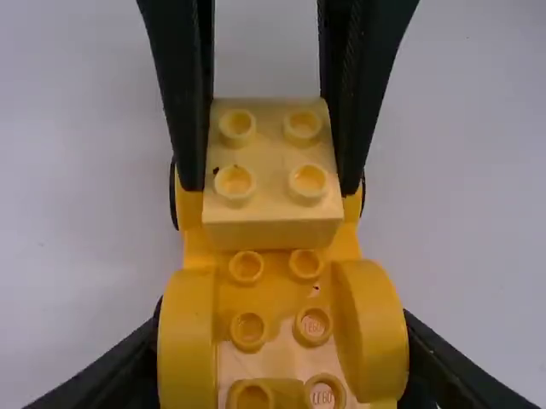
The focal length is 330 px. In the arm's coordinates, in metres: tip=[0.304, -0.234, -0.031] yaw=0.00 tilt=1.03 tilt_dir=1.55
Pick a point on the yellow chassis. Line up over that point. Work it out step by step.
Yellow chassis: pixel (276, 294)
Going straight down, the gripper lands at: (282, 328)
Gap right in the image ≈ -0.002 m
Gap up in the image ≈ 0.005 m
Image right, in the arm's axes = (cos(yaw), sin(yaw)) = (cos(0.00), sin(0.00)) = (1.000, 0.000)
Image up, in the arm's axes = (-sin(yaw), cos(yaw)) = (0.000, 1.000)
Move = gap right · image right + gap up · image up = -0.002 · (1.000, 0.000) + 0.005 · (0.000, 1.000) = (-0.002, 0.005) m
Target = tip + move = (0.304, -0.234) + (-0.002, 0.005) = (0.302, -0.229) m
Length of the move = √((-0.002)² + 0.005²) = 0.005 m
Lined up to begin with (within 0.02 m)? 0.005 < 0.02, so yes
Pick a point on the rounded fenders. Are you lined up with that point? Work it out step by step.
Rounded fenders: pixel (371, 333)
Going straight down, the gripper lands at: (282, 328)
Gap right in the image ≈ 0.018 m
Gap up in the image ≈ -0.007 m
Image right, in the arm's axes = (cos(yaw), sin(yaw)) = (cos(0.00), sin(0.00)) = (1.000, 0.000)
Image up, in the arm's axes = (-sin(yaw), cos(yaw)) = (0.000, 1.000)
Move = gap right · image right + gap up · image up = 0.018 · (1.000, 0.000) + (-0.007) · (0.000, 1.000) = (0.018, -0.007) m
Target = tip + move = (0.304, -0.234) + (0.018, -0.007) = (0.322, -0.241) m
Length of the move = √(0.018² + (-0.007)²) = 0.019 m
Lined up (within 0.02 m)? 0.019 < 0.02, so yes
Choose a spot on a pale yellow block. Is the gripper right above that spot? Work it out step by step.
Pale yellow block: pixel (272, 158)
Going straight down, the gripper lands at: (282, 328)
Gap right in the image ≈ -0.003 m
Gap up in the image ≈ 0.032 m
Image right, in the arm's axes = (cos(yaw), sin(yaw)) = (cos(0.00), sin(0.00)) = (1.000, 0.000)
Image up, in the arm's axes = (-sin(yaw), cos(yaw)) = (0.000, 1.000)
Move = gap right · image right + gap up · image up = -0.003 · (1.000, 0.000) + 0.032 · (0.000, 1.000) = (-0.003, 0.032) m
Target = tip + move = (0.304, -0.234) + (-0.003, 0.032) = (0.301, -0.202) m
Length of the move = √((-0.003)² + 0.032²) = 0.032 m
Lined up (within 0.02 m)? 0.032 ≥ 0.02, so no
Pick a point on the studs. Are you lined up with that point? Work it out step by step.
Studs: pixel (247, 267)
Going straight down, the gripper lands at: (282, 328)
Gap right in the image ≈ -0.009 m
Gap up in the image ≈ 0.011 m
Image right, in the arm's axes = (cos(yaw), sin(yaw)) = (cos(0.00), sin(0.00)) = (1.000, 0.000)
Image up, in the arm's axes = (-sin(yaw), cos(yaw)) = (0.000, 1.000)
Move = gap right · image right + gap up · image up = -0.009 · (1.000, 0.000) + 0.011 · (0.000, 1.000) = (-0.009, 0.011) m
Target = tip + move = (0.304, -0.234) + (-0.009, 0.011) = (0.295, -0.223) m
Length of the move = √((-0.009)² + 0.011²) = 0.014 m
Lined up (within 0.02 m)? 0.014 < 0.02, so yes
